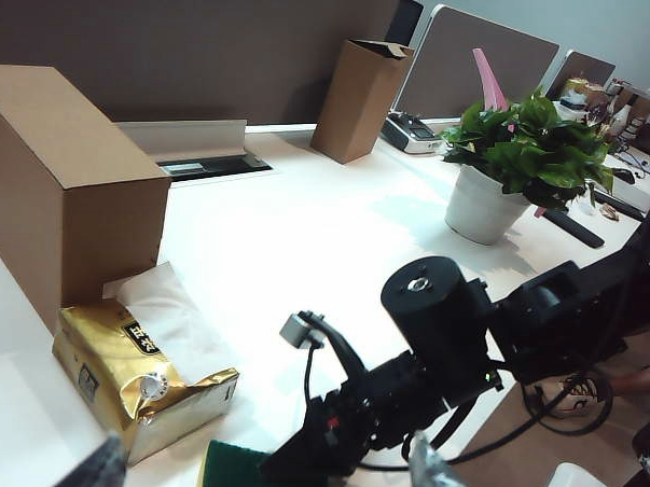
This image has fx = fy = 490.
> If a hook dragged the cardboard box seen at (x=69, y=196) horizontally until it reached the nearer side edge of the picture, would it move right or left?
left
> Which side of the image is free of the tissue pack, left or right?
right
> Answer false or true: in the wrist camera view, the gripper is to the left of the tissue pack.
false
